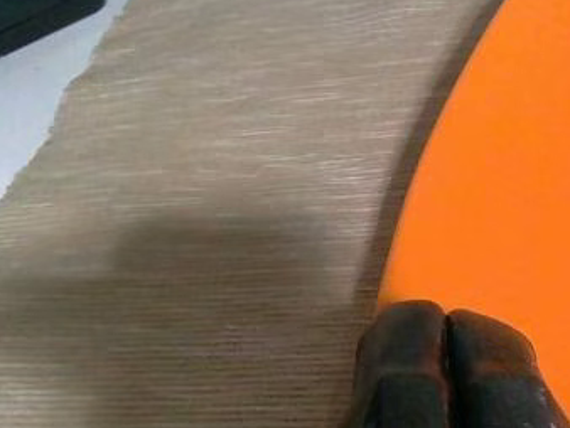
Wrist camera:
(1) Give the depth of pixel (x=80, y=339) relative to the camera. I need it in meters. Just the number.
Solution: 0.153
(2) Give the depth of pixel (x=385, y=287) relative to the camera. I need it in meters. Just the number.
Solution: 0.124
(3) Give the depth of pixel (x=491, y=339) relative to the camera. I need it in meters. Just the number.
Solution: 0.080
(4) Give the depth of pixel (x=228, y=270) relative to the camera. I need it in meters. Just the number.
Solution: 0.154
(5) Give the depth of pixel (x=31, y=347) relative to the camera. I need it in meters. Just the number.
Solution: 0.156
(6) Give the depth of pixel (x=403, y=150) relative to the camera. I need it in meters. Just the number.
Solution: 0.162
